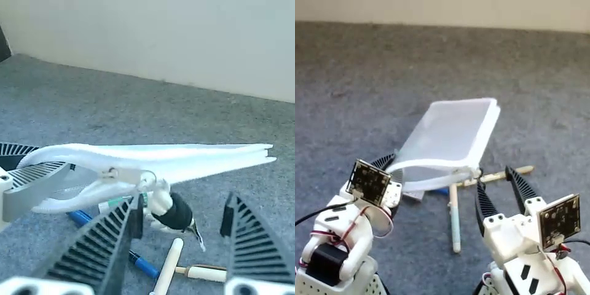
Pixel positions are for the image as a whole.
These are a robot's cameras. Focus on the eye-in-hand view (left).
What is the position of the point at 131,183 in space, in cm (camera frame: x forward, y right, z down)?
(17.1, -1.0, 2.2)

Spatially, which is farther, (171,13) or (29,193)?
(171,13)

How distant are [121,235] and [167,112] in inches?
16.19

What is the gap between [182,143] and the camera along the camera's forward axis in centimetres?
43.1

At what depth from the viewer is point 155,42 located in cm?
55.0

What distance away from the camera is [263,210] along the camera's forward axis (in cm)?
32.6

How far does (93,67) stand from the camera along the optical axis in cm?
66.5

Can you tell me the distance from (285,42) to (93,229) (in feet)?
1.520

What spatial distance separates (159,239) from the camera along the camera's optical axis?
1.026 ft

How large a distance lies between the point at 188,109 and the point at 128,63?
0.640ft

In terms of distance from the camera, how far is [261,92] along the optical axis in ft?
1.673

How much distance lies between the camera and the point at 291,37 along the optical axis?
432 mm

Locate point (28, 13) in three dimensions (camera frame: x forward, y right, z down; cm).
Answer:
(65.6, -27.3, -30.9)

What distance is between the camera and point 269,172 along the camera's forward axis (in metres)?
0.370

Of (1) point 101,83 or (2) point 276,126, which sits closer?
(2) point 276,126

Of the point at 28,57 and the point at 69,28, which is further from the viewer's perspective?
the point at 28,57

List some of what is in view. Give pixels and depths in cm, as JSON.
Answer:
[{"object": "blue pen", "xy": [140, 266], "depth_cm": 28.5}]

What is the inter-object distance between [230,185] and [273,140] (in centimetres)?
12.0
